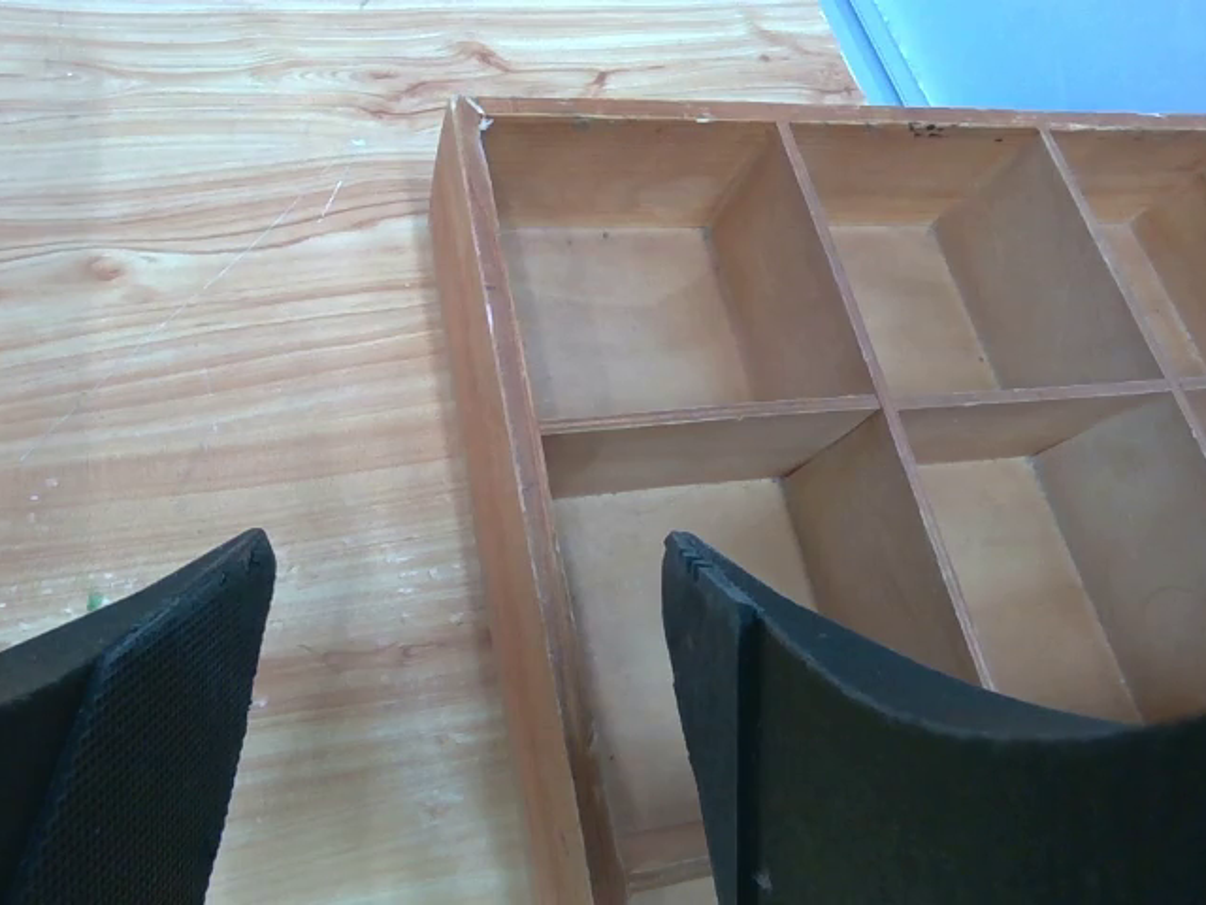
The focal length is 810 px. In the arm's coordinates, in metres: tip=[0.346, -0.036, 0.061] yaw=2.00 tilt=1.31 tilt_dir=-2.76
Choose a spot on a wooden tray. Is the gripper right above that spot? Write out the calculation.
Wooden tray: at (511, 472)
Spot straight below the gripper: (439, 617)
Error right in the image: about 0.009 m
Error up in the image: about 0.019 m
Image right, in the arm's axes = (cos(yaw), sin(yaw)) = (cos(2.00), sin(2.00)) = (-0.416, 0.909)
Image up, in the arm's axes = (-sin(yaw), cos(yaw)) = (-0.909, -0.416)
Move = error right * image right + error up * image up = 0.009 * (-0.416, 0.909) + 0.019 * (-0.909, -0.416) = (-0.021, 0.000) m
Goal = tip + move = (0.346, -0.036) + (-0.021, 0.000) = (0.325, -0.036) m
Length of the move = sqrt((-0.021)^2 + 0.000^2) = 0.021 m
Lined up (within 0.02 m)? 0.021 >= 0.02, so no
